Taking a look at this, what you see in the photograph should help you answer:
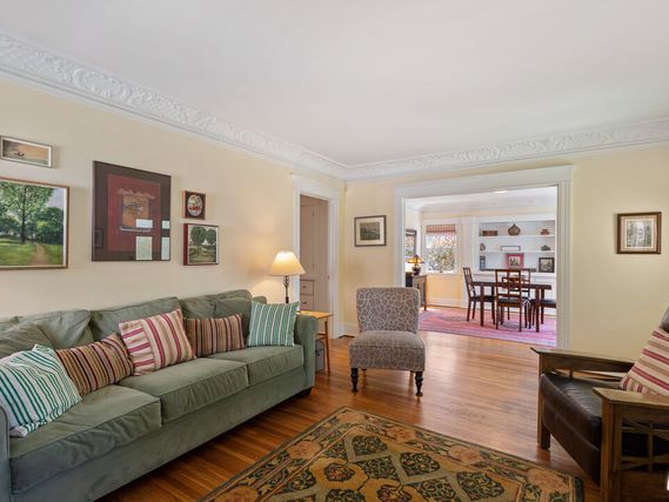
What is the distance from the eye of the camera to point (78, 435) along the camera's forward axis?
166 centimetres

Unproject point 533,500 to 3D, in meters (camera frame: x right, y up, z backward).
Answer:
(1.04, -1.30, -1.80)

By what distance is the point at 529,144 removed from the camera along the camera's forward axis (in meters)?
3.98

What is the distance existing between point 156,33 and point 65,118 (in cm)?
101

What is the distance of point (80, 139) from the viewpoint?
265 cm

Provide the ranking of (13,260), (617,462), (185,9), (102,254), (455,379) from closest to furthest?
(617,462)
(185,9)
(13,260)
(102,254)
(455,379)

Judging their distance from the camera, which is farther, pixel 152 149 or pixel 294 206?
pixel 294 206

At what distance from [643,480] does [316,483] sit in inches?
62.7

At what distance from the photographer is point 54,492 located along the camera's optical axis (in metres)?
1.63

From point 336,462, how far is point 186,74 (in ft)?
9.37

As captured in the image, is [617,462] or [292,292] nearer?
[617,462]

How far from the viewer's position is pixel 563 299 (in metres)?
3.89

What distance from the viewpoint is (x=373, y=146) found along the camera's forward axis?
4297mm

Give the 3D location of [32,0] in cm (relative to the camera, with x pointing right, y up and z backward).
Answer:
(-156, 130, -189)

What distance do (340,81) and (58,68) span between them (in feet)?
6.32

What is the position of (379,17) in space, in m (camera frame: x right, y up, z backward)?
(0.25, 1.29, -1.94)

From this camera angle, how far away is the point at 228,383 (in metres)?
2.41

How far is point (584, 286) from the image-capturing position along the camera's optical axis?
12.4ft

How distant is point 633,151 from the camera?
355 centimetres

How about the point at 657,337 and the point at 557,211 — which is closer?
the point at 657,337

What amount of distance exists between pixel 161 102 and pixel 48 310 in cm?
181

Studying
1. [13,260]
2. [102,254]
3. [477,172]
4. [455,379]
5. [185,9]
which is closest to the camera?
[185,9]

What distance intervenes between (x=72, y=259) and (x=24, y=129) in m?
0.89
